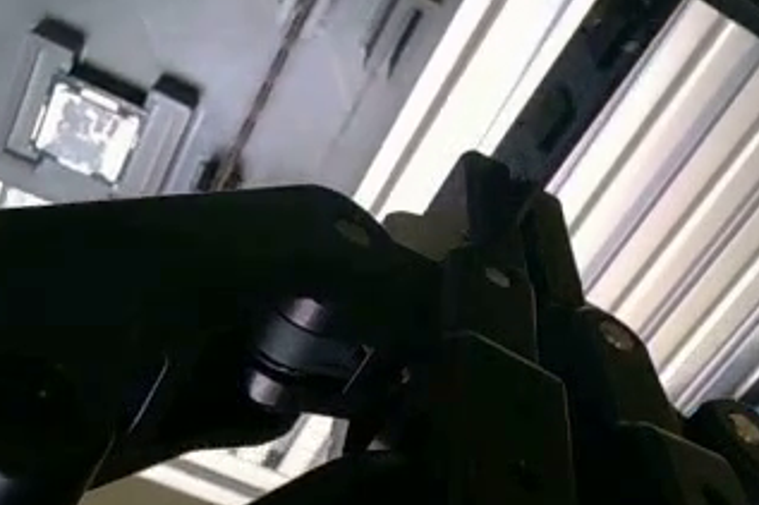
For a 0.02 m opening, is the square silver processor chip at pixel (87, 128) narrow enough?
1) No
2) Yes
1
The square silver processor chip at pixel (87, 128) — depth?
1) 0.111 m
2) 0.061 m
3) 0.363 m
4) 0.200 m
3
